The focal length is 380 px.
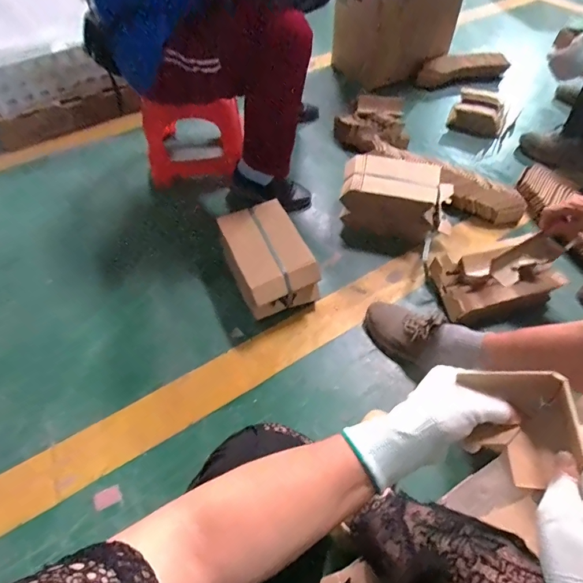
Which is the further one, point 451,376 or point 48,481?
point 48,481

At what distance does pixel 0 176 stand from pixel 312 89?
3.798ft

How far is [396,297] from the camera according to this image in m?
0.949

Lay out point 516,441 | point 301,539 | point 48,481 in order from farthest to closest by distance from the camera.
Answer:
point 48,481
point 516,441
point 301,539

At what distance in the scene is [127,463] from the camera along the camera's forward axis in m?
0.727

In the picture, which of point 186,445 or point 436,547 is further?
point 186,445

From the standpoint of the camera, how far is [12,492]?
685 millimetres

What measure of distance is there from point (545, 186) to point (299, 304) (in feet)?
2.625

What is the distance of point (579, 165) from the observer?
4.177 feet

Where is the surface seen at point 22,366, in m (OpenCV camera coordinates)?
(-0.637, 0.177, 0.902)

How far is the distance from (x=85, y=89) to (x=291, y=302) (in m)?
1.122

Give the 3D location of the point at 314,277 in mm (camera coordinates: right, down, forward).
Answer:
(52, -31, 844)

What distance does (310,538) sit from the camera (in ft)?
0.984

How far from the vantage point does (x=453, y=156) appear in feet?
4.293

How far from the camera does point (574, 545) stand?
24.8 cm

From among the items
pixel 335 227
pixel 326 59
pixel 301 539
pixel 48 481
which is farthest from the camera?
pixel 326 59

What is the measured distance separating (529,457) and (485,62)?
182.1 cm

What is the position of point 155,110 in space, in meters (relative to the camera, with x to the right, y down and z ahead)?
(-0.357, -0.475, 1.001)

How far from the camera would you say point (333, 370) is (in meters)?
0.835

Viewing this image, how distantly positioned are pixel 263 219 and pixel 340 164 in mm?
503

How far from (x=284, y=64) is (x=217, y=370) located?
2.297 ft

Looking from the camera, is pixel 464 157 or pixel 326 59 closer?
pixel 464 157

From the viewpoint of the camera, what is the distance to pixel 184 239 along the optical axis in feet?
3.638
